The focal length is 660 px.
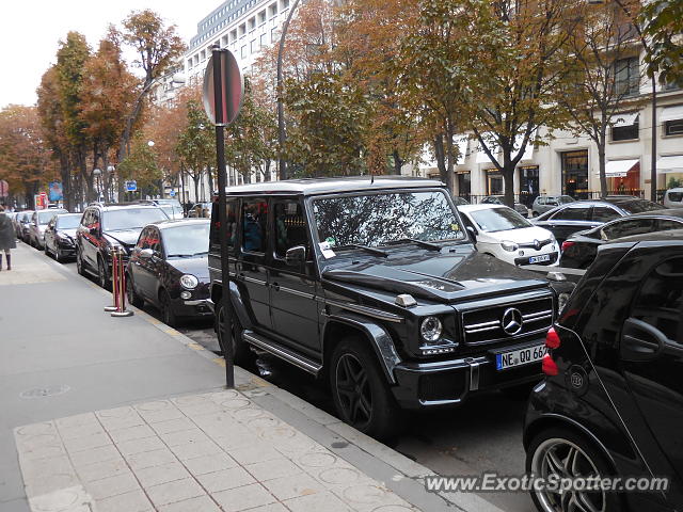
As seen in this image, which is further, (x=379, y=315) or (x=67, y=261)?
(x=67, y=261)

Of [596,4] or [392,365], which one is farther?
[596,4]

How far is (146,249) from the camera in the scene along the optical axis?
1129 cm

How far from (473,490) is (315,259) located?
89.8 inches

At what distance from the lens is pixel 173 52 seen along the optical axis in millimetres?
35469

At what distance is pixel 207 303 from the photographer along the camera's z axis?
9.68m

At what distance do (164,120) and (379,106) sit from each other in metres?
45.0

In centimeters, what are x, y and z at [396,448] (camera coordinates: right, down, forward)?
(41, 145, 498)

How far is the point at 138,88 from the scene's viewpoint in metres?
35.2

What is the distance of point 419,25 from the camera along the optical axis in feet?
53.5

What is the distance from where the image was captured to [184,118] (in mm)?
58531

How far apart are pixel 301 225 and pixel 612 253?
302 centimetres

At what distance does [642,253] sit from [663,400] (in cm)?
69

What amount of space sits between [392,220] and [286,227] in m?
0.97

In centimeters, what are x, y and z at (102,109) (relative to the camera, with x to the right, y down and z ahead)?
(-1267, -779, 3512)

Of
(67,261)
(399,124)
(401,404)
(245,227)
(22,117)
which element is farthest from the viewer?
(22,117)

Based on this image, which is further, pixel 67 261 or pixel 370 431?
pixel 67 261

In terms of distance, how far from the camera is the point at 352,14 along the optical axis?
29.3 metres

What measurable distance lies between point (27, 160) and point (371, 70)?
53782 millimetres

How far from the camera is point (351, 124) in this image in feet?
49.1

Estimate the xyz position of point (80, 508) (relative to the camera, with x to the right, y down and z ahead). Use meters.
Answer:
(-1.49, 1.44, 3.77)

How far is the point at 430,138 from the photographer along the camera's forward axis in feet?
76.2

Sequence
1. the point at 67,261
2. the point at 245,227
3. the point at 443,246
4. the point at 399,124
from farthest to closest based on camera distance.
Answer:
the point at 67,261
the point at 399,124
the point at 245,227
the point at 443,246
